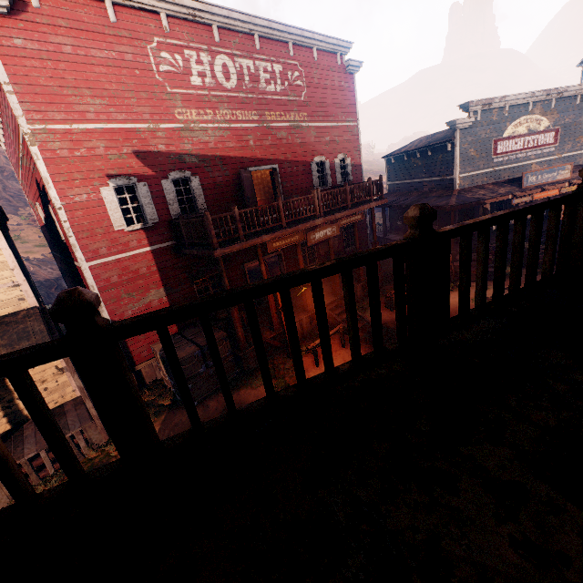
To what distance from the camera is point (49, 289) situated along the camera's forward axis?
81.8 feet

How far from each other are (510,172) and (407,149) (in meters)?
6.77

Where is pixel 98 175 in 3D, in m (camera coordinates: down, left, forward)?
(-3.72, 6.17, 9.34)

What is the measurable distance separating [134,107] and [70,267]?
23.1 feet

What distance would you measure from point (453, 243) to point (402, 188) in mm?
8296

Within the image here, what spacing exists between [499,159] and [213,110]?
17418 millimetres

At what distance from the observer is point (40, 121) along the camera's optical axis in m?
8.27

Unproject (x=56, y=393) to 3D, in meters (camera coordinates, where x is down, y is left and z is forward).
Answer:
(3.24, 7.47, 9.29)

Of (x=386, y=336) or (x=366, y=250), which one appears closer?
(x=366, y=250)

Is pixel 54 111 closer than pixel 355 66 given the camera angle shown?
Yes

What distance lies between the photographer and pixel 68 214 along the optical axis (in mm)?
8961

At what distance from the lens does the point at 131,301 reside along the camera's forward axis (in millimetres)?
10484

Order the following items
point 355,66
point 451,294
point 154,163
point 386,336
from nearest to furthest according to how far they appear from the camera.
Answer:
point 154,163 < point 386,336 < point 451,294 < point 355,66

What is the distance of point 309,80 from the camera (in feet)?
48.0

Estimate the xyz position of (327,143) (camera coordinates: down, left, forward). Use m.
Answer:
(-8.18, -1.99, 16.11)

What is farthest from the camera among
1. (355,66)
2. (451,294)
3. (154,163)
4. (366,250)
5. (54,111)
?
(355,66)

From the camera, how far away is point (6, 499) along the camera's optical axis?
734 centimetres

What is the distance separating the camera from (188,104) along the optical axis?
35.7 ft

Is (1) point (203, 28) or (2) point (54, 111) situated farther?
(1) point (203, 28)

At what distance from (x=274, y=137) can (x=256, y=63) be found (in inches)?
114

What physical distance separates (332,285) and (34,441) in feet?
38.4

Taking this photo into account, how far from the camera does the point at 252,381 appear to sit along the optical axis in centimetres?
1024

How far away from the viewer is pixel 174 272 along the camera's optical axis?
11383 millimetres
